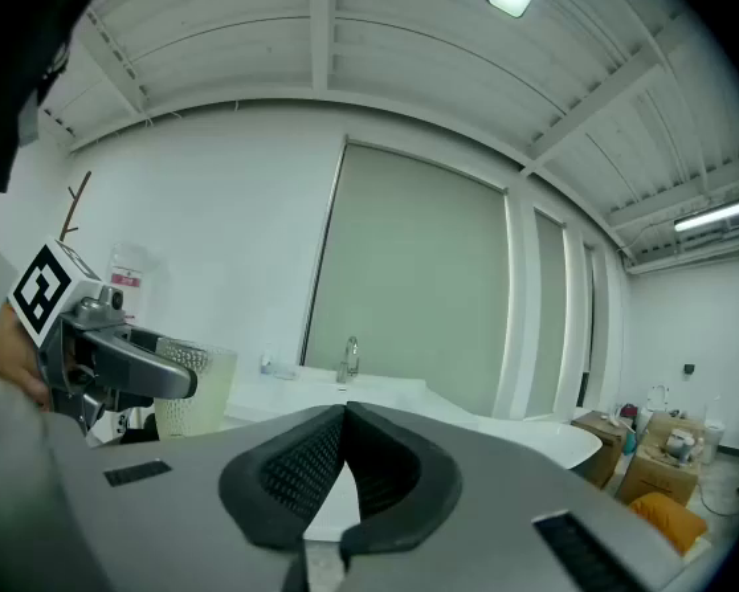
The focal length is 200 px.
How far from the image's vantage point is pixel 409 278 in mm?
1319

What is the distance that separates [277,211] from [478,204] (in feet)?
5.206

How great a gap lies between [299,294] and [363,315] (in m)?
0.411

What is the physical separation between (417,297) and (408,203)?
2.291 ft

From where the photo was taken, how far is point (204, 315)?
0.907 m

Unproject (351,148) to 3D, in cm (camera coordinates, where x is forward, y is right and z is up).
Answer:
(138.5, -12.1, 117.1)

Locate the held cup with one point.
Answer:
(199, 390)

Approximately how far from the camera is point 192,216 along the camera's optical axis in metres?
0.954

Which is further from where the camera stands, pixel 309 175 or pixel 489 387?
pixel 489 387

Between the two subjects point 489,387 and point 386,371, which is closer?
point 386,371

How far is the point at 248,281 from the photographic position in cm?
98.4

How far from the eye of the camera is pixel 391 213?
1361 mm

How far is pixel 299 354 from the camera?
3.426 feet

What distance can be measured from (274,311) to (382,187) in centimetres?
114.2

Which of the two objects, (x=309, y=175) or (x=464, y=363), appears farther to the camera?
(x=464, y=363)

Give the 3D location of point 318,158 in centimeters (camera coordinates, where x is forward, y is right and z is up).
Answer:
(116.9, -32.6, 93.3)

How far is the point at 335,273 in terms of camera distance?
1226 mm

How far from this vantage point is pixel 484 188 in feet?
5.240
